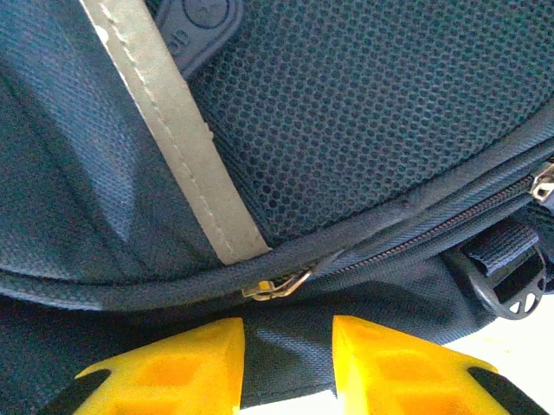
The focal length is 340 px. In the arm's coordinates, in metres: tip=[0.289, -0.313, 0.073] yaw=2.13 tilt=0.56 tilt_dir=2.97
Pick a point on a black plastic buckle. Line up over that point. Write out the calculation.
Black plastic buckle: pixel (506, 285)
Spot straight below the gripper: (283, 332)
Gap right in the image ≈ 0.080 m
Gap up in the image ≈ 0.007 m
Image right, in the arm's axes = (cos(yaw), sin(yaw)) = (cos(2.13), sin(2.13)) = (-0.531, 0.848)
Image up, in the arm's axes = (-sin(yaw), cos(yaw)) = (-0.848, -0.531)
Move = gap right × image right + gap up × image up = 0.080 × (-0.531, 0.848) + 0.007 × (-0.848, -0.531) = (-0.048, 0.064) m
Goal = tip + move = (0.289, -0.313) + (-0.048, 0.064) = (0.241, -0.249) m
Distance to move = √((-0.048)² + 0.064²) = 0.080 m
Lined up to begin with (within 0.02 m)? 0.080 ≥ 0.02, so no
